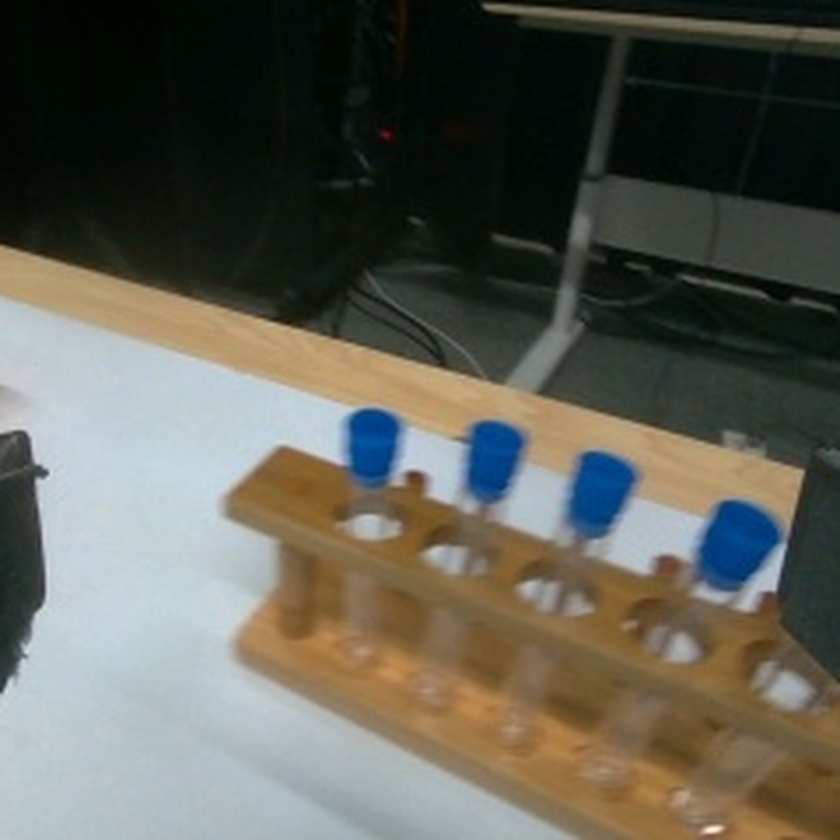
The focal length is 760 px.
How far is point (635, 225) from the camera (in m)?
1.604
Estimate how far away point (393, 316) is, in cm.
190.2
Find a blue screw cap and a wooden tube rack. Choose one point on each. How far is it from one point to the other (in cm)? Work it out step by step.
Blue screw cap: pixel (495, 439), depth ≈ 20.9 cm
Wooden tube rack: pixel (292, 509), depth ≈ 24.3 cm
Difference across the image ≈ 6.2 cm
Depth difference = 24.3 - 20.9 = 3.4 cm
Total distance = √(difference across the image² + depth difference²) = √(6.2² + 3.4²) = 7.1 cm
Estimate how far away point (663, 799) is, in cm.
23.9
